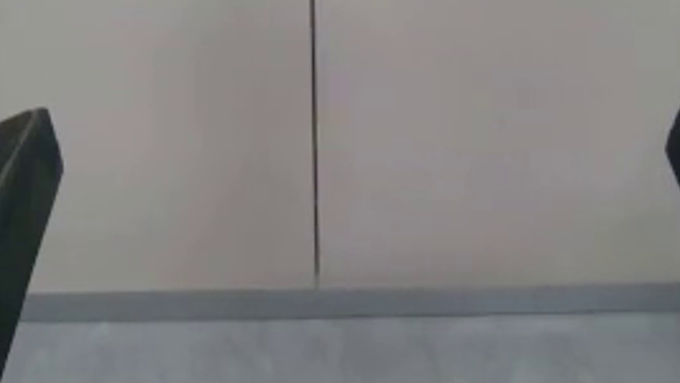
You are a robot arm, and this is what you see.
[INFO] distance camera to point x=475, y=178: 75.0cm
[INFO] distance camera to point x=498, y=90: 67.7cm
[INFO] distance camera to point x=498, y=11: 62.3cm
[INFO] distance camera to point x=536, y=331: 95.6cm
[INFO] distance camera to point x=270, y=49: 63.8cm
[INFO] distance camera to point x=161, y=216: 75.8cm
